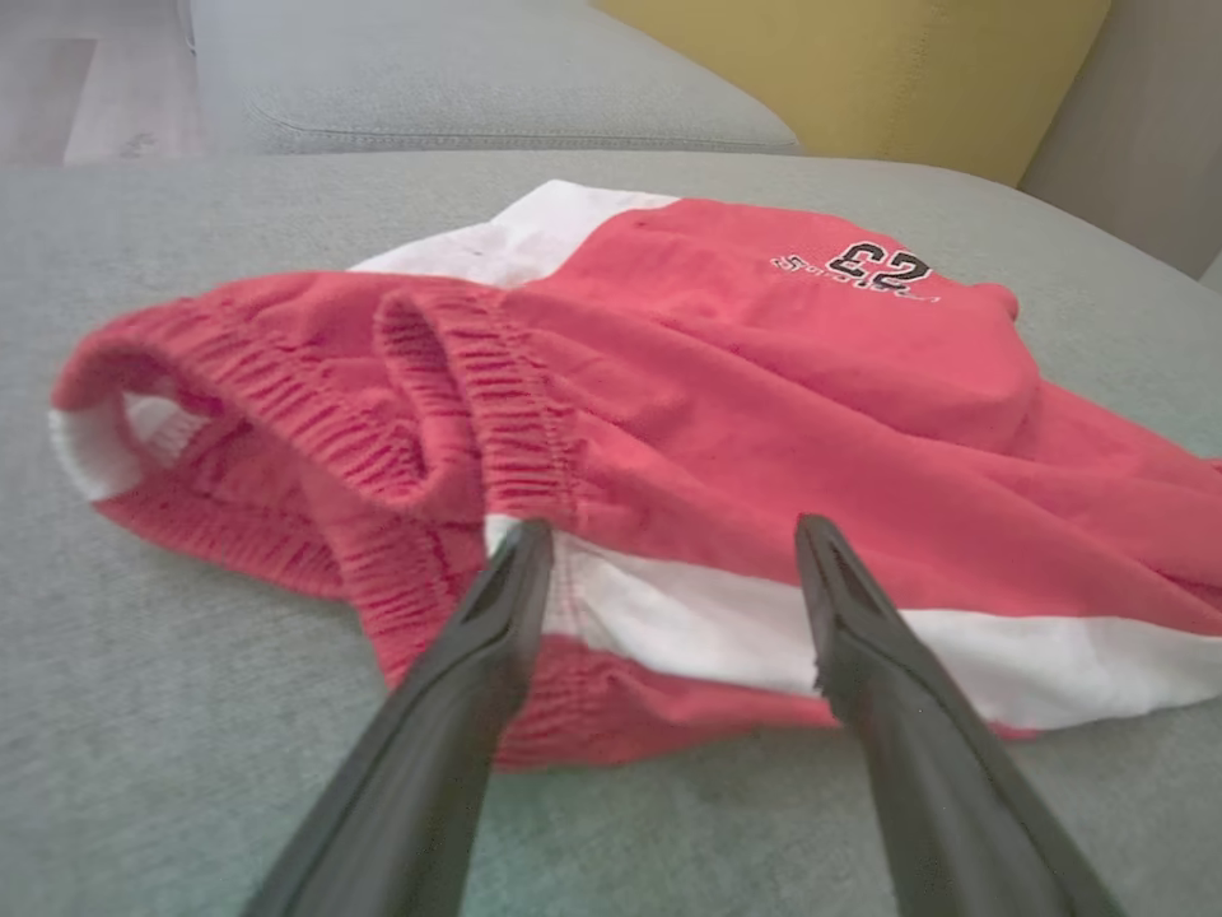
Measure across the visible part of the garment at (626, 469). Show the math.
Actual span ≈ 26.3 cm
Endpoints: (98, 508), (1149, 431)
Span in the image = √((1149 − 98)² + (508 − 431)²) = 1054 px
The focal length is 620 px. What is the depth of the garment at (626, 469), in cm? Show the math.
Distance = focal length × actual span / span in the image = 620 × 26.3 / 1054 = 15.5 cm
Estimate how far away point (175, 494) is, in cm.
12.1
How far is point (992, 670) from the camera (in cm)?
13.3
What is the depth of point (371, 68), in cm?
49.4
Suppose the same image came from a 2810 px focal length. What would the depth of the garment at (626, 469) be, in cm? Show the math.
Distance = focal length × actual span / span in the image = 2810 × 26.3 / 1054 = 70.1 cm
